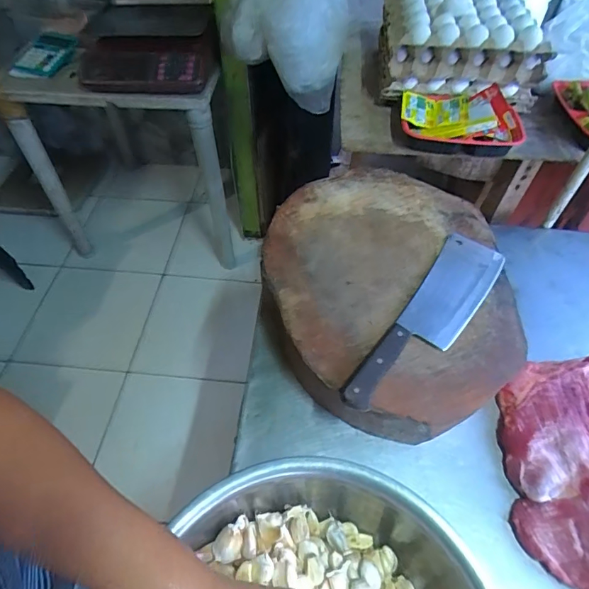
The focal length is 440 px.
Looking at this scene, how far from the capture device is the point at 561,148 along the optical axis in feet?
2.711

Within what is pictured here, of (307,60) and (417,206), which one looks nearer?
(417,206)

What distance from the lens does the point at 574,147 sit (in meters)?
0.828

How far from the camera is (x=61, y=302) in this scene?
1713 mm

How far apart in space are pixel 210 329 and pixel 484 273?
0.997 metres

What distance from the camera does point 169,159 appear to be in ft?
6.342

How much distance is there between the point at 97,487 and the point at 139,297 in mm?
1354

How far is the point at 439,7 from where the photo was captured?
80.8 centimetres

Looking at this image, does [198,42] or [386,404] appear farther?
[198,42]

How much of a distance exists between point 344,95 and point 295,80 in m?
0.133

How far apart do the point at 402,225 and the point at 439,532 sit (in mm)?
468

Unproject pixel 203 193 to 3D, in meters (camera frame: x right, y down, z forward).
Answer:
(-0.383, -0.426, 1.814)

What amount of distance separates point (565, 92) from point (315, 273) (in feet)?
2.191

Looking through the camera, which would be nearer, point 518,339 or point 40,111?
point 518,339

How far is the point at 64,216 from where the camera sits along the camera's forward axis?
5.308 feet

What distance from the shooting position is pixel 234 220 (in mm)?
1765

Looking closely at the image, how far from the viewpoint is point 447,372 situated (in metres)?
0.614

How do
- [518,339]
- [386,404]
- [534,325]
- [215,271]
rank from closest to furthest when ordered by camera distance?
1. [386,404]
2. [518,339]
3. [534,325]
4. [215,271]

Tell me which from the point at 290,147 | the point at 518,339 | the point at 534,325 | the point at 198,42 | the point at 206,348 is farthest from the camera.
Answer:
the point at 206,348

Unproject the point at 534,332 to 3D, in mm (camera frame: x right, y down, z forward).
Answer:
(397, 62, 737)

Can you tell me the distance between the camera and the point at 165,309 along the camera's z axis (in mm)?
1564

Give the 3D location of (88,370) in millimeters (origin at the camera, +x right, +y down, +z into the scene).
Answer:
(-655, 238, 1423)

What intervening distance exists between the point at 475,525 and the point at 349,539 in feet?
0.591
